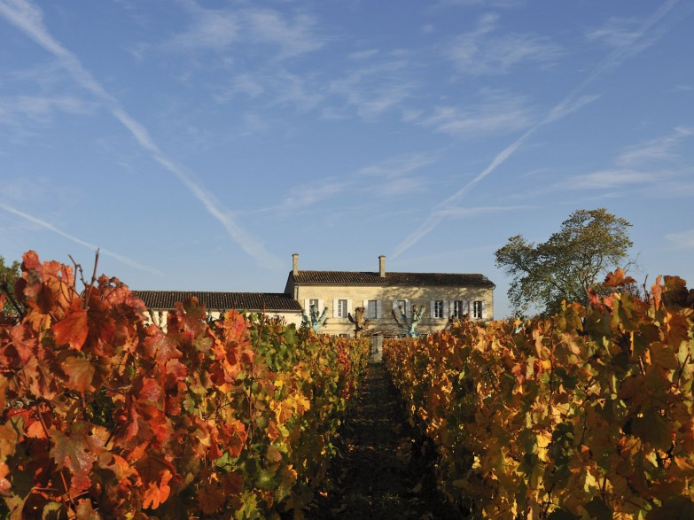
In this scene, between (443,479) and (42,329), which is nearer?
(42,329)

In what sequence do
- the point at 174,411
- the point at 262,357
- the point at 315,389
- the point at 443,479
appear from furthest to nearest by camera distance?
the point at 315,389 → the point at 443,479 → the point at 262,357 → the point at 174,411

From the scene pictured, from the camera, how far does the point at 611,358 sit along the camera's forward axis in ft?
8.62

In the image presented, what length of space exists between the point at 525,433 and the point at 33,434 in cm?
265

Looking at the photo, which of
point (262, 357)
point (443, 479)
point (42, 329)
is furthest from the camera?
point (443, 479)

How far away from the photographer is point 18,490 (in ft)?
6.85

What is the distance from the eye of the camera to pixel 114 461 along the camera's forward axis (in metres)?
2.40

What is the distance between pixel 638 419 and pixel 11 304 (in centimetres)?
226

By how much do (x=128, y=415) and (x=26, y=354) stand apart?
531mm

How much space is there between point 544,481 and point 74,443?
2456mm

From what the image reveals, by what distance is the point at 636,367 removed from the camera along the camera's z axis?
2379 mm

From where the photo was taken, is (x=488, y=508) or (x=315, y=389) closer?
(x=488, y=508)

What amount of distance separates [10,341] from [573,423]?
277 cm

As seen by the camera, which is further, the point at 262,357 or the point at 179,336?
the point at 262,357

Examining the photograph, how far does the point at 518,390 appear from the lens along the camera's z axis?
426cm

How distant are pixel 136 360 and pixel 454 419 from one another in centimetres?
379

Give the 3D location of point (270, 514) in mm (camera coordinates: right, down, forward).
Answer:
(-498, 1668, 4300)

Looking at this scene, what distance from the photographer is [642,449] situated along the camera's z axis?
7.62 ft

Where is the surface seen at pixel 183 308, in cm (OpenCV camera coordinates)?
(-85, 26, 346)

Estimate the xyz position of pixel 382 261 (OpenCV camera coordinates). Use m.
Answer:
(2.84, 0.16, 52.45)

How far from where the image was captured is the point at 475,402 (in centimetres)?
511

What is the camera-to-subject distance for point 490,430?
487 cm

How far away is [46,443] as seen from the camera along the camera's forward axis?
2278 mm
